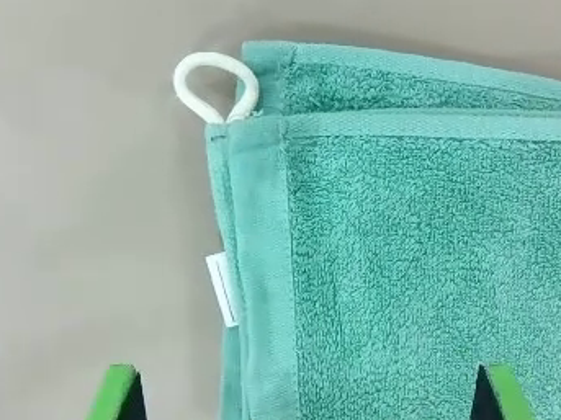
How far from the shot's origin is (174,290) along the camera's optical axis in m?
0.26

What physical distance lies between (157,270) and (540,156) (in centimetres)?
16.3

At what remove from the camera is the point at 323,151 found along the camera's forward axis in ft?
0.69

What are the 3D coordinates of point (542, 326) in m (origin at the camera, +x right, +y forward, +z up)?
(0.108, 0.226, -0.048)

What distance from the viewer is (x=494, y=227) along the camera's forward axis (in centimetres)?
21.6

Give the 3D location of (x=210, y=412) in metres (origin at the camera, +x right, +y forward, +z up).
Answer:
(-0.034, 0.275, -0.098)

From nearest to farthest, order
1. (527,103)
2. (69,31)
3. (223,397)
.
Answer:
(527,103) < (69,31) < (223,397)

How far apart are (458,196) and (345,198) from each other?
4.2cm

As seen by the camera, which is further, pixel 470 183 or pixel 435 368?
pixel 435 368

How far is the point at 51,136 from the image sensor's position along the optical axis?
0.789 feet

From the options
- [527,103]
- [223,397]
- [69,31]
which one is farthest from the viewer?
[223,397]

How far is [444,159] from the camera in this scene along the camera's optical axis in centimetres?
20.9

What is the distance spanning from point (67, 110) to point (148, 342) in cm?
11.0

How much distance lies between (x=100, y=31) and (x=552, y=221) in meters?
0.19

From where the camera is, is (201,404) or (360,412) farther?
(201,404)

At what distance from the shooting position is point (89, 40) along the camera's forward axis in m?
0.23

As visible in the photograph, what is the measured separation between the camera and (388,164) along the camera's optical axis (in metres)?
0.21

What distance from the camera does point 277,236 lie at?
220 mm

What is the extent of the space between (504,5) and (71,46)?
170 mm

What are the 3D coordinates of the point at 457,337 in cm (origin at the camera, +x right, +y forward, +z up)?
(7.1, 23.1, -5.2)

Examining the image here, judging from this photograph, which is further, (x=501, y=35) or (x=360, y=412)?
(x=360, y=412)

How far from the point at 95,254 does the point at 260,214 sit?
86 mm

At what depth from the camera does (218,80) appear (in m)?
0.22
